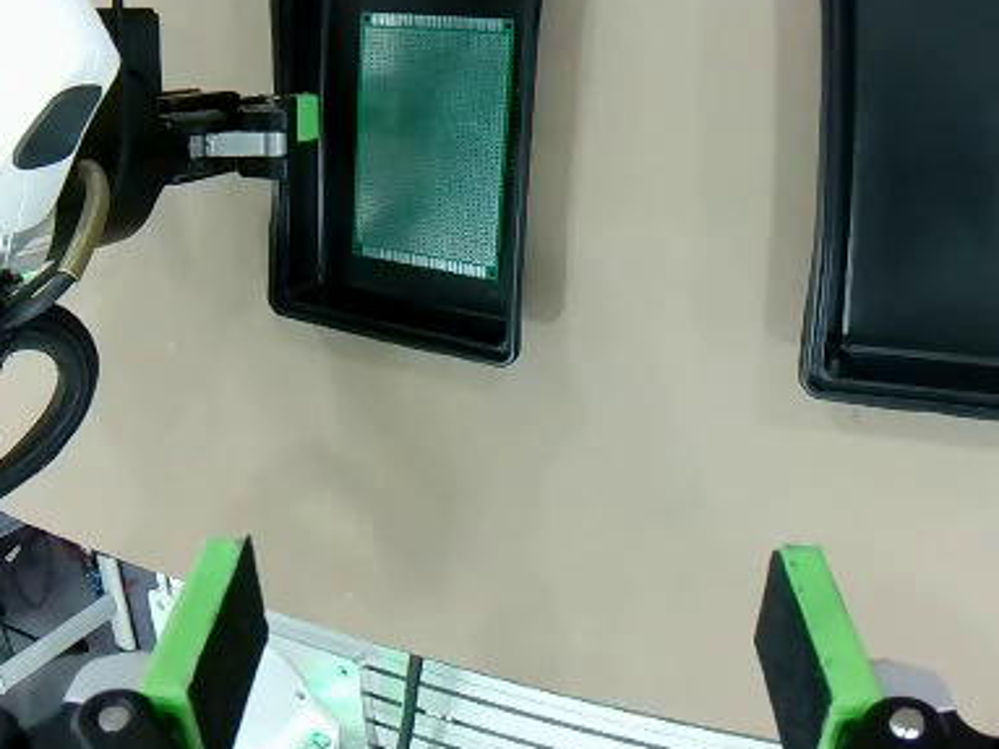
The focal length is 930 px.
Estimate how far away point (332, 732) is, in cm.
74.1
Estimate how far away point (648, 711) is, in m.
0.456
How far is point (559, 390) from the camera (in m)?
0.435
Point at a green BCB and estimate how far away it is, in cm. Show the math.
Position in the image: (434, 139)
Opposite edges: (423, 268), (438, 15)
Size in pixels = sqrt((438 - 423)^2 + (268 - 15)^2) = 253 px
True size ≈ 12.1 cm
Depth = focal length * true size / size in pixels = 930 * 12.1 / 253 = 44.5 cm
